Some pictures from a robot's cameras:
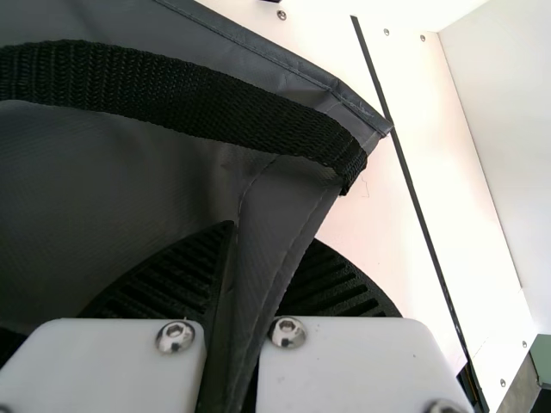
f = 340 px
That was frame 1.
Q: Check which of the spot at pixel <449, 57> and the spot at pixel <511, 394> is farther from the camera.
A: spot at pixel <449, 57>
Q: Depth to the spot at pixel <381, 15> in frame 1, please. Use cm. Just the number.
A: 59.4
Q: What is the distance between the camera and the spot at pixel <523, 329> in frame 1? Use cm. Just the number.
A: 67.7
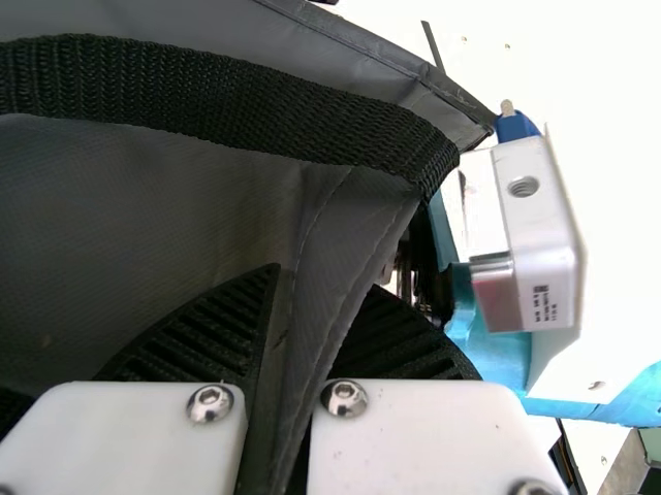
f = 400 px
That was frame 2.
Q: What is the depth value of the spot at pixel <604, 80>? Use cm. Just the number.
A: 65.9
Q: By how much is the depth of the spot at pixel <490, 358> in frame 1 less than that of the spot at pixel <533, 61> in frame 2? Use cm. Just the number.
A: 15.2
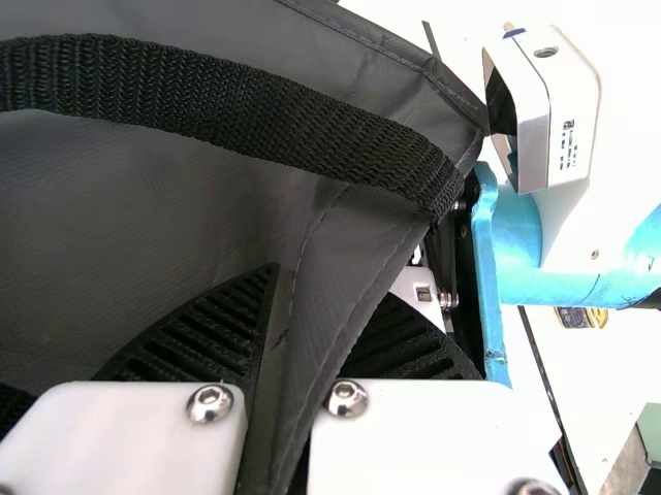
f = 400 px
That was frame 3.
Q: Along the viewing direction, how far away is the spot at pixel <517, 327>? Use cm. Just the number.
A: 52.1
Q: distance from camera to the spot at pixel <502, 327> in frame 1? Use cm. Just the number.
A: 62.6
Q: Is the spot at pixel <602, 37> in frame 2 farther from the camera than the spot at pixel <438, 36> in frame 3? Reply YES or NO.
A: YES
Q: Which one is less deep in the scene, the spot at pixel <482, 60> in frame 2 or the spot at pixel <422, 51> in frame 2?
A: spot at pixel <422, 51> in frame 2
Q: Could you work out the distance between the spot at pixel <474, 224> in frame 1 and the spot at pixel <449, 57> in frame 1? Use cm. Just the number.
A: 37.0
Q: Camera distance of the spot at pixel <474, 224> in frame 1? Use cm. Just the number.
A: 64.4
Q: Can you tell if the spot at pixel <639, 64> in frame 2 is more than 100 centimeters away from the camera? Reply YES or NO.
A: NO
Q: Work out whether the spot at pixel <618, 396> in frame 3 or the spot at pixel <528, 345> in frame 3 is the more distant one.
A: spot at pixel <618, 396> in frame 3
